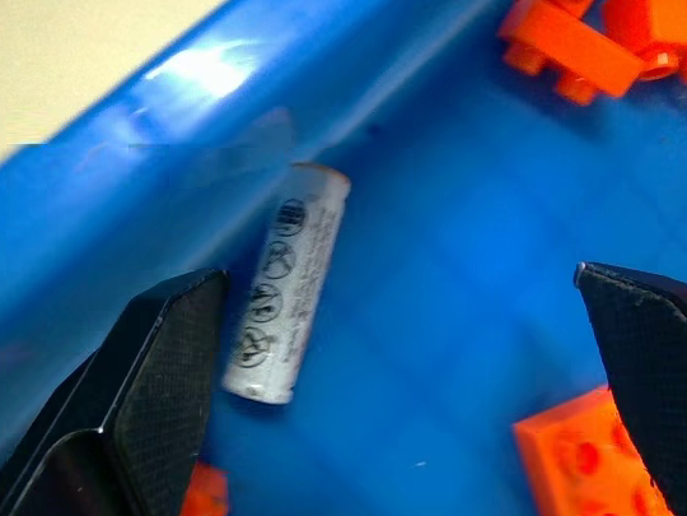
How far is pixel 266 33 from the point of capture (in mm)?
61

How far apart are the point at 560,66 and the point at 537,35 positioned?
0.011 metres

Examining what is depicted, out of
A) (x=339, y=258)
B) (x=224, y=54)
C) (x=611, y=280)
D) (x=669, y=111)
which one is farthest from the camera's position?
(x=669, y=111)

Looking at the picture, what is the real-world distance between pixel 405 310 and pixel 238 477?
0.050 metres

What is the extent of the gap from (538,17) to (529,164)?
36 millimetres

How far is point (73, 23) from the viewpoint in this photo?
0.109 metres

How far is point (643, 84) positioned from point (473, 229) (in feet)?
0.244

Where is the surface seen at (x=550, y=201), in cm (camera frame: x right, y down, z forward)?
(5.5, -1.5, 13.4)

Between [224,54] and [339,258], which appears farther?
[339,258]

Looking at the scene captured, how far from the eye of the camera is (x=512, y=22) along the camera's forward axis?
0.123 metres

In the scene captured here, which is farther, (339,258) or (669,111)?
(669,111)

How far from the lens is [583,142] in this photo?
5.52 inches

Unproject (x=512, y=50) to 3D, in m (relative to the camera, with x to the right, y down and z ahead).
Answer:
(0.043, -0.053, 0.128)

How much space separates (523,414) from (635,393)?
0.039 meters

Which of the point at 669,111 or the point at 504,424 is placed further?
the point at 669,111

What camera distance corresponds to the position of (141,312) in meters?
0.071

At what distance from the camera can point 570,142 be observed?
13.9 cm

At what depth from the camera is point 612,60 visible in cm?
12.6

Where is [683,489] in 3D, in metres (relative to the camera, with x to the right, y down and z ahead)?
(0.049, 0.033, 0.073)

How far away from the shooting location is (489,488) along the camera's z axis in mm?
115

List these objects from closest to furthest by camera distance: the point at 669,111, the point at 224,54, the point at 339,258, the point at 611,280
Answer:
the point at 224,54 → the point at 611,280 → the point at 339,258 → the point at 669,111

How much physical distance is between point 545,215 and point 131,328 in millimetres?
106

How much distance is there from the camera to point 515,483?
116 mm
